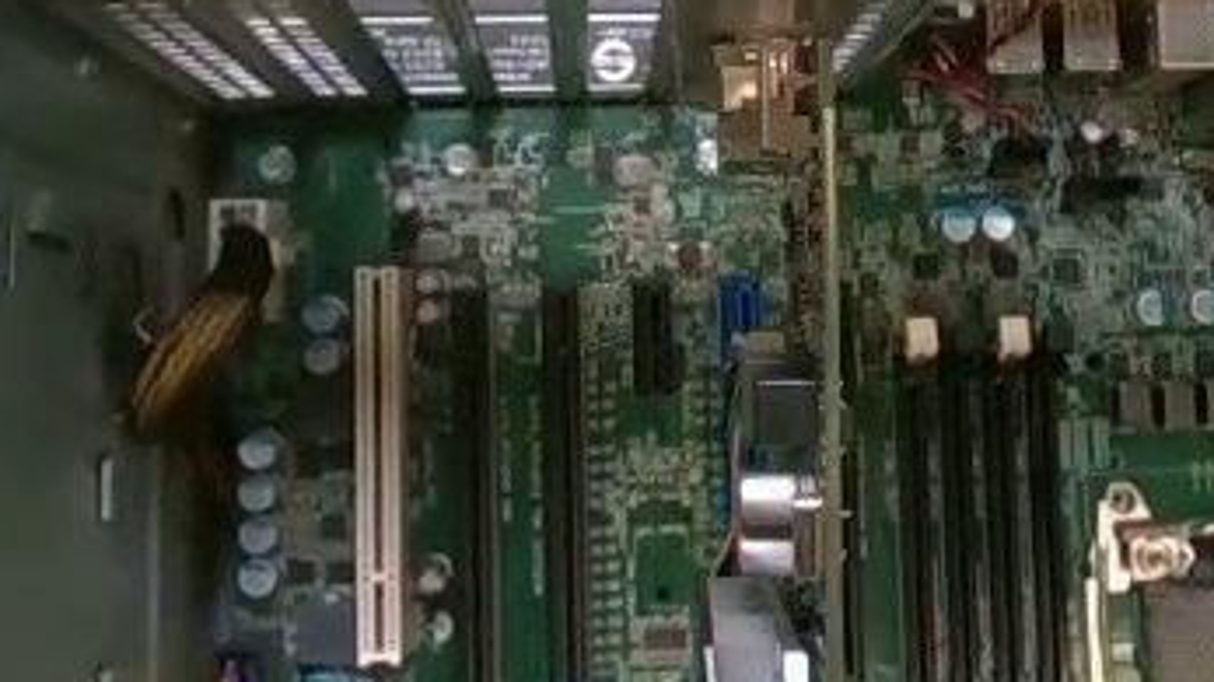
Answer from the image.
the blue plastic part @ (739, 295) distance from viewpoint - 31.6 centimeters
